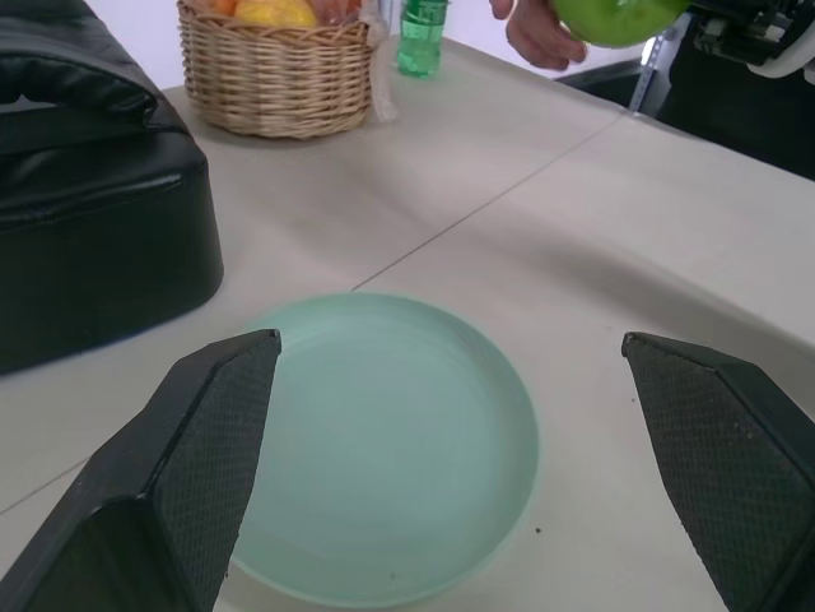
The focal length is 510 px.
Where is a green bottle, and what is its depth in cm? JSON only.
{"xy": [418, 31], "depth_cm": 65.6}
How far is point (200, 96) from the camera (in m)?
0.49
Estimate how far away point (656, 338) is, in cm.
9.3
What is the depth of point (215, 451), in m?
0.07
